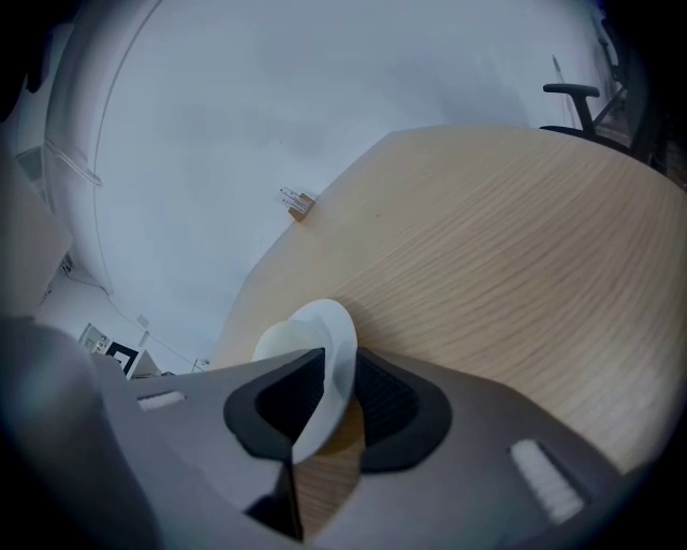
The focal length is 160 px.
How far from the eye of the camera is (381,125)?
458 millimetres

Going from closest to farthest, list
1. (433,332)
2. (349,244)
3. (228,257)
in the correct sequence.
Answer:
(433,332) → (349,244) → (228,257)

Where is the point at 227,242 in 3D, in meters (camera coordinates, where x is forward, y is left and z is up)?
(0.718, 0.586, 0.146)

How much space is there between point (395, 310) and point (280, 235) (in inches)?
27.47

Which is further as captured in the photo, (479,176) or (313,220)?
(313,220)

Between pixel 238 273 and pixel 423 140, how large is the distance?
1005mm

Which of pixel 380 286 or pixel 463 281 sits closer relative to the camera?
pixel 463 281

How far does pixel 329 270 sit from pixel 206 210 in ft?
2.514

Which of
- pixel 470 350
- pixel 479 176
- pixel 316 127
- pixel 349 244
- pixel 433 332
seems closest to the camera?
pixel 470 350

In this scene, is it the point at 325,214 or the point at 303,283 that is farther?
the point at 325,214

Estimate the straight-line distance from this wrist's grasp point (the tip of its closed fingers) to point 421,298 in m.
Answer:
0.072

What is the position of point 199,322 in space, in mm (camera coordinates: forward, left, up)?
(915, 1031, -373)

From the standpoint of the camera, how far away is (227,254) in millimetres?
762

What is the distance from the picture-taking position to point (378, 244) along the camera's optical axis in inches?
7.09

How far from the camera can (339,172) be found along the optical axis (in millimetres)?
565

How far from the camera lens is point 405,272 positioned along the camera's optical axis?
133 mm

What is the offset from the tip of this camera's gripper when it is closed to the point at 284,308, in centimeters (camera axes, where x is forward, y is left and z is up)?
(15.3, 8.9, -1.0)

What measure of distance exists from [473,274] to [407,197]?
0.137 meters

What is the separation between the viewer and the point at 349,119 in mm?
445

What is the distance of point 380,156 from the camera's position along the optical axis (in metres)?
0.359

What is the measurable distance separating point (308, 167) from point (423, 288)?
622 mm

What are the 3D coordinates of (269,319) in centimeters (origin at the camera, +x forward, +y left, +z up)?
(28.0, 13.5, -9.0)

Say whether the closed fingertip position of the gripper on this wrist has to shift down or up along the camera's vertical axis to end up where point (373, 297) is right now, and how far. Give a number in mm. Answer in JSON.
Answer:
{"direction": "up", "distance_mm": 29}

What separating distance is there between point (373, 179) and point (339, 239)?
0.154m

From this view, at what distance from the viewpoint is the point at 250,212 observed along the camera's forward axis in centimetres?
63.6

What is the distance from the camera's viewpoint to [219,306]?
3.406 ft

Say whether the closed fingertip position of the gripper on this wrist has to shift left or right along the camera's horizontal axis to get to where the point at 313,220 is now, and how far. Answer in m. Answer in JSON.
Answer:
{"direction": "left", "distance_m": 0.072}
